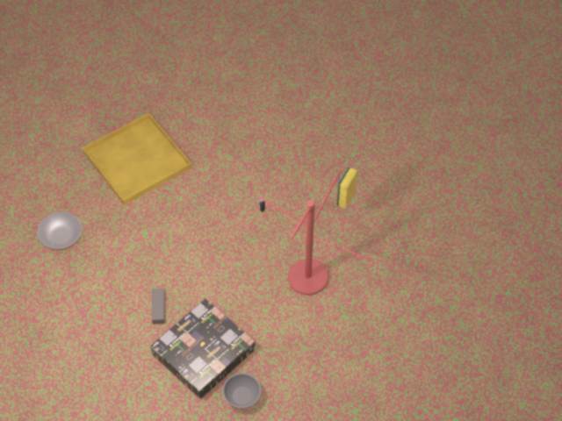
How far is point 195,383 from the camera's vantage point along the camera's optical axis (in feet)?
8.89

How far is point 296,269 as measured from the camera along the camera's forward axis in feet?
9.65

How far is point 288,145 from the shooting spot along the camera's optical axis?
3204 millimetres

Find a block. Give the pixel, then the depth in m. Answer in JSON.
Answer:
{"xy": [158, 306], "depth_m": 2.865}

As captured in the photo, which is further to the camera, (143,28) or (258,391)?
(143,28)

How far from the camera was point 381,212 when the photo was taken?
3066 mm

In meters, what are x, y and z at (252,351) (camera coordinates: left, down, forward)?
(0.073, 0.362, 2.809)

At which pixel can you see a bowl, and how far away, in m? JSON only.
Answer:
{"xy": [60, 230], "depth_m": 3.028}

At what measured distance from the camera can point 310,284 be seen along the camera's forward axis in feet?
9.56

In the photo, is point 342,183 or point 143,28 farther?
point 143,28

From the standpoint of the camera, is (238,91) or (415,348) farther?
(238,91)

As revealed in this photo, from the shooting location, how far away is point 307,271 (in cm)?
289.7

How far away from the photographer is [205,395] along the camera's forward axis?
2.74 meters

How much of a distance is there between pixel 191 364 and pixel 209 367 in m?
0.04

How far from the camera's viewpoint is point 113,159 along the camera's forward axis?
317.1 cm

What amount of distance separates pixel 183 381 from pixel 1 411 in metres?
0.46

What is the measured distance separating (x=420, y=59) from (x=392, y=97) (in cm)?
18.5

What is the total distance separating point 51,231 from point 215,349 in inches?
24.13

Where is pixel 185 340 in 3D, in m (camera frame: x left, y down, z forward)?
(0.242, 0.331, 2.778)
